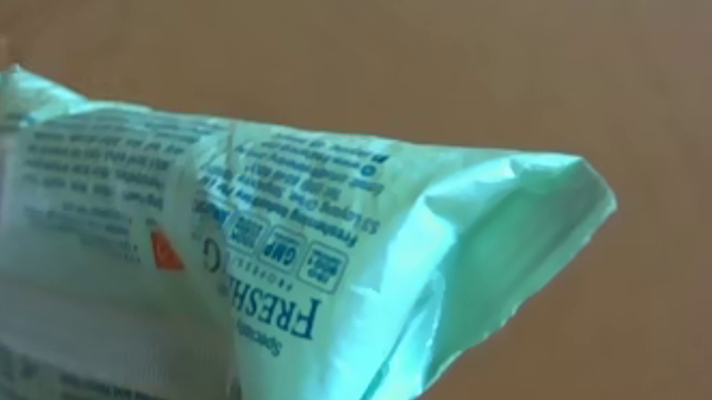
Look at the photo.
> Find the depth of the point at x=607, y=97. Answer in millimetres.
319 millimetres
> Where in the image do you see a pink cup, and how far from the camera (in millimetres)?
not visible
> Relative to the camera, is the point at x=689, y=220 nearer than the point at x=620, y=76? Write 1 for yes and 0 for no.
0
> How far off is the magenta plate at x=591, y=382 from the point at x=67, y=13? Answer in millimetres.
no magenta plate in view
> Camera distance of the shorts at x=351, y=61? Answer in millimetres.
shorts not visible
